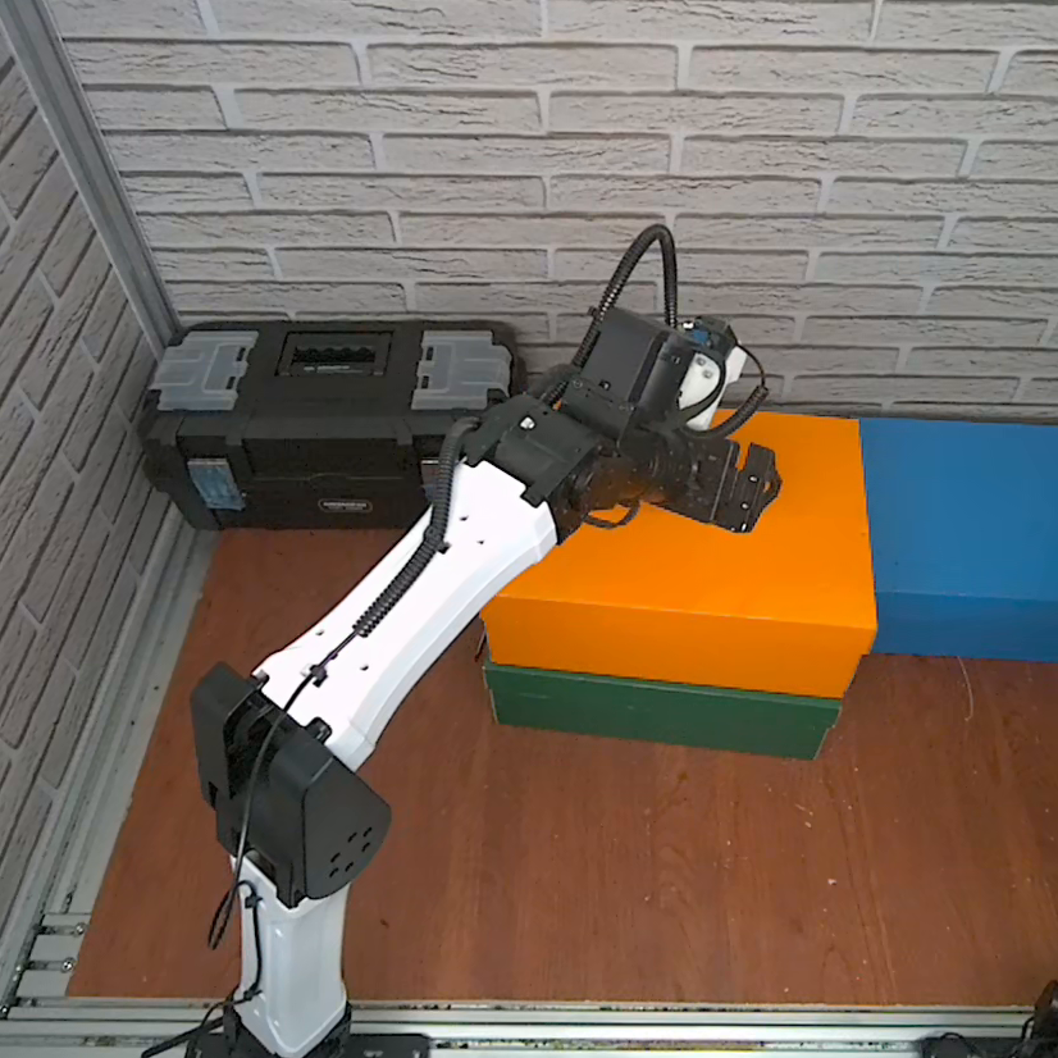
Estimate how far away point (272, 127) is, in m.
0.950
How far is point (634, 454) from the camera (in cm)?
62.5
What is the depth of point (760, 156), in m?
0.982
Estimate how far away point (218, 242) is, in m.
1.055
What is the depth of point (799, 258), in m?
1.081
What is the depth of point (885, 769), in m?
0.936
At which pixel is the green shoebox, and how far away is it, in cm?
(537, 698), 89.6 cm
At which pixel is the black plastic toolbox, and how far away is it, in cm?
(242, 424), 99.0 cm
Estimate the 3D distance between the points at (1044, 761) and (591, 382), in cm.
66.7
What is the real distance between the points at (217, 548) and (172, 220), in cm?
37.7
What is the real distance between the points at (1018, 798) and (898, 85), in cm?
71.7
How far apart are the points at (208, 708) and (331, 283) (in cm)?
74.2
